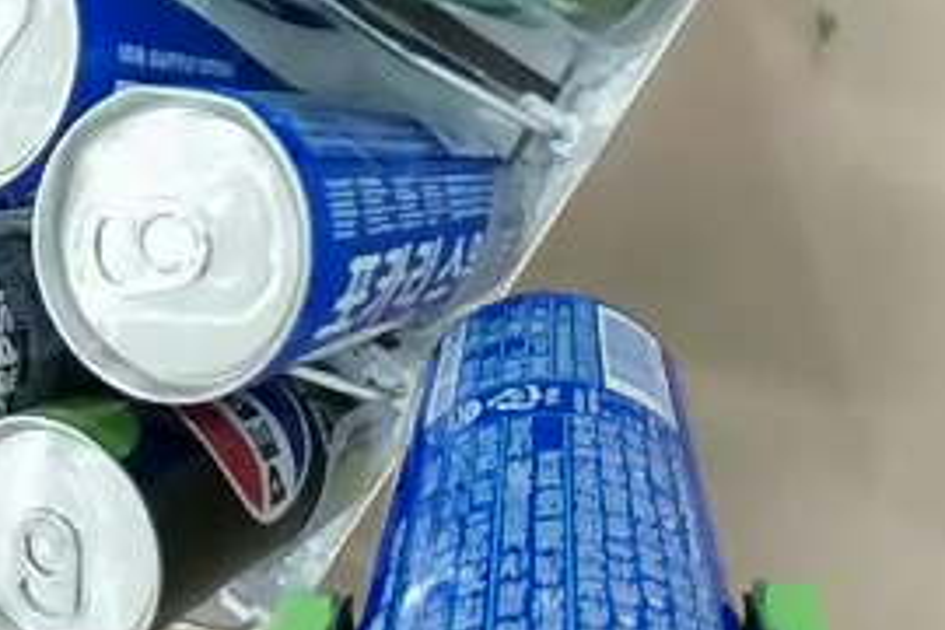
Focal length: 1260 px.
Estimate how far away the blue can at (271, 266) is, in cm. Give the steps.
True size ≈ 4.5 cm
Endpoints: (271, 96), (271, 372)
Apparent size = 372 - 96 = 276 px
Distance from the camera = focal length × true size / apparent size = 1260 × 4.5 / 276 = 20.5 cm
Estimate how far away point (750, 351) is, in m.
0.322
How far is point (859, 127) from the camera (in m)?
0.312
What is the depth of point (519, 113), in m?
0.305
